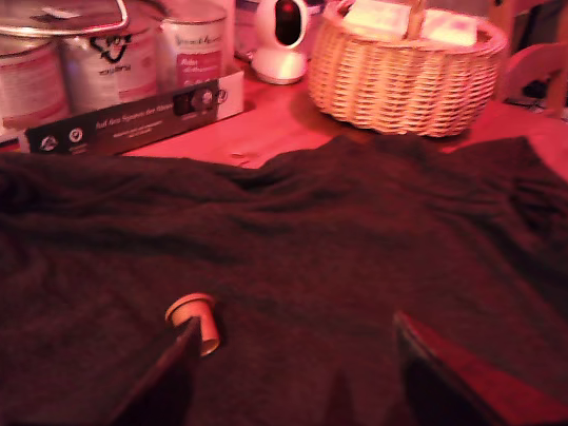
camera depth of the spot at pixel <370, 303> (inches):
12.9
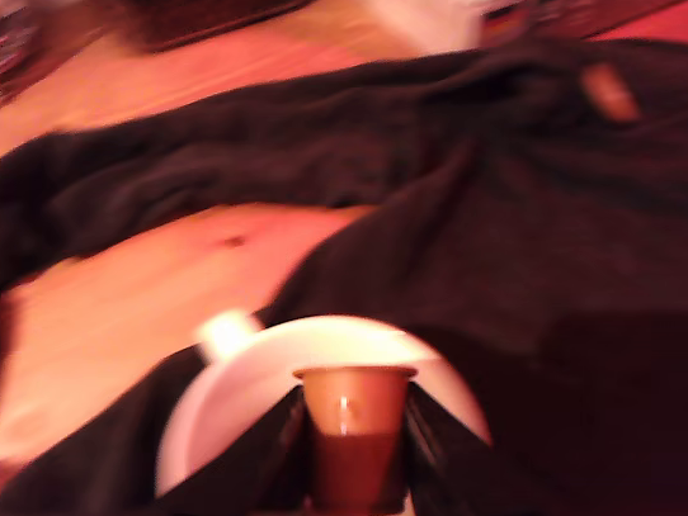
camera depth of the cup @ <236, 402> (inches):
6.6
